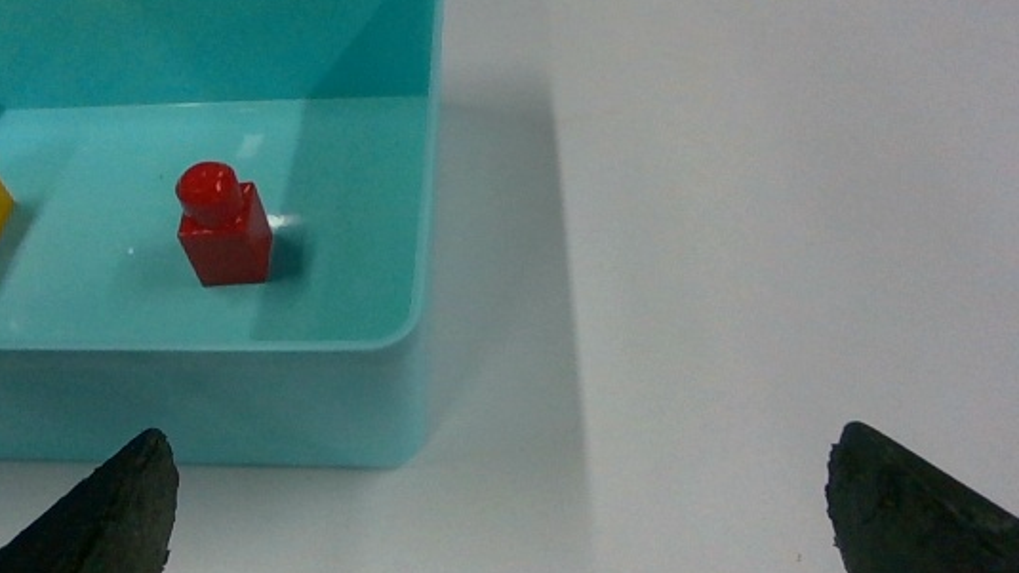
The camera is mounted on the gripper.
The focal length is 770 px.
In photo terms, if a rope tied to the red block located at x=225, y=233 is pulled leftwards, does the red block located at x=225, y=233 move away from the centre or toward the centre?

Away from the centre

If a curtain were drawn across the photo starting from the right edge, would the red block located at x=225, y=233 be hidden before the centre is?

No

